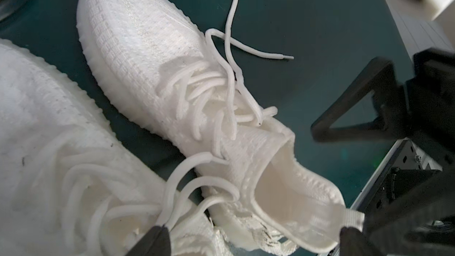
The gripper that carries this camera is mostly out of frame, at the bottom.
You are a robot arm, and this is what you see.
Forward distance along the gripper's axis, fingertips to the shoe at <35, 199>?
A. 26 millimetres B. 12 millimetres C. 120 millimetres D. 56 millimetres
A
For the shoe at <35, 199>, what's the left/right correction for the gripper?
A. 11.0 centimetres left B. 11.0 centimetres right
A
